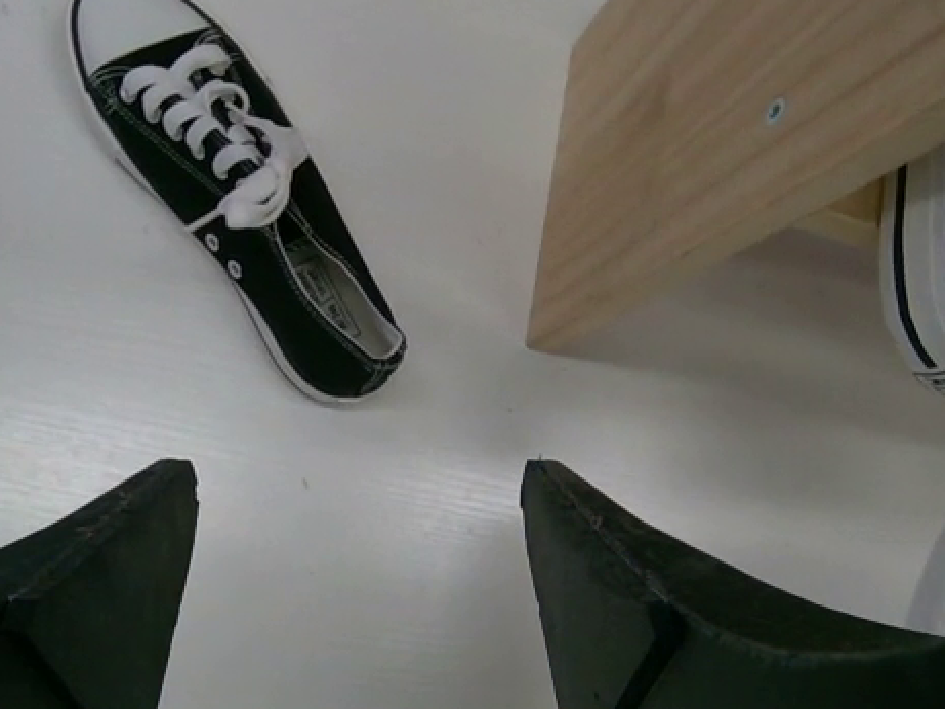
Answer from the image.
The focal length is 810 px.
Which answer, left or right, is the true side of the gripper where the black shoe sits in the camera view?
left
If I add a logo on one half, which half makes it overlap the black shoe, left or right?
left
